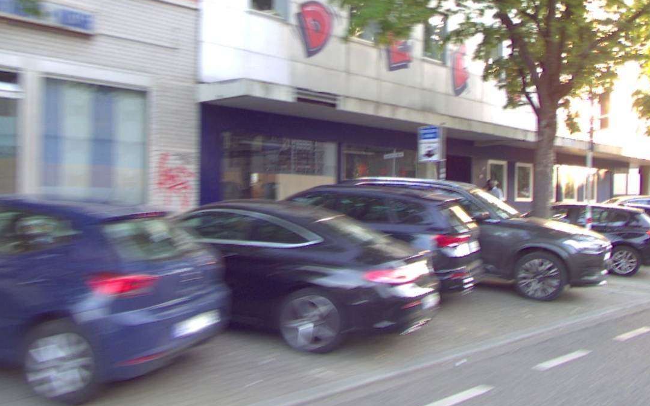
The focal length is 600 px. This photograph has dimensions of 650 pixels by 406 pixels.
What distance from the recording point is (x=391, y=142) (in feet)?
53.4

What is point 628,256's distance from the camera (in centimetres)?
1314

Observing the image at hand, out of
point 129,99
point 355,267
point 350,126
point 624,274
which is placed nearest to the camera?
point 355,267

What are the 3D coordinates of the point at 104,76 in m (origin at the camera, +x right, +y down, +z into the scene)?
(-3.97, -2.19, 10.42)

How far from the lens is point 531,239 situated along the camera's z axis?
31.5 feet

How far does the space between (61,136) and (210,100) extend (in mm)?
3059

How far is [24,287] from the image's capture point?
421 cm

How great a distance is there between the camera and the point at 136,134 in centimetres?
1104

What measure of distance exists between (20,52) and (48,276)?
21.7 feet

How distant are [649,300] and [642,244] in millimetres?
3599

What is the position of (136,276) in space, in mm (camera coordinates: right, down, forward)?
(-1359, 510, 4208)

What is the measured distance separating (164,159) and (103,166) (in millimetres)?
1215

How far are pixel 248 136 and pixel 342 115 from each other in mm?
2349

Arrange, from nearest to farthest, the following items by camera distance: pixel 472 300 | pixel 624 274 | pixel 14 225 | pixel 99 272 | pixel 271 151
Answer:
pixel 99 272
pixel 14 225
pixel 472 300
pixel 624 274
pixel 271 151

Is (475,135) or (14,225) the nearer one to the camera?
(14,225)

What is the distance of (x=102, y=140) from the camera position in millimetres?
10602

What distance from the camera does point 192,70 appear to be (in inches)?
463

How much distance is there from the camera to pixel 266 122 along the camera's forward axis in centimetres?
1308

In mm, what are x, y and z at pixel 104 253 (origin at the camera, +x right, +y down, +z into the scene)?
(-1608, 352, 4215)

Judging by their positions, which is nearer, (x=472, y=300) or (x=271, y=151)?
(x=472, y=300)

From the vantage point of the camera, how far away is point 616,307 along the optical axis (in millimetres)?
9221

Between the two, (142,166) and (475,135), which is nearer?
(142,166)

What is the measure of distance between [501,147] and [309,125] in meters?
8.75
